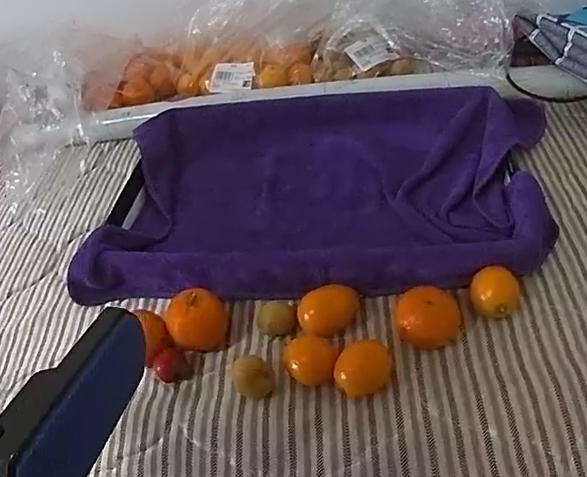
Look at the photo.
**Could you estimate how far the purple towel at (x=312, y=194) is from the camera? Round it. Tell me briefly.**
Maybe 0.46 m.

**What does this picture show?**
Assorted fruits, mostly orange ones, lie on a striped cloth in front of a purple towel, with bags of more fruit behind it.

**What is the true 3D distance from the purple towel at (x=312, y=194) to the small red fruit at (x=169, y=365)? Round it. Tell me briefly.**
About 0.19 m apart.

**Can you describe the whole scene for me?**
A purple towel is draped over something in the middle of a striped fabric surface, with a row of loose orange, brownish and red fruits in front of it. Behind the towel are clear plastic bags holding more fruit, some with white labels. A dark blue and black part of what looks like the gripper pokes in at the lower left.

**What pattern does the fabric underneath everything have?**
It has dark stripes on a pale background.

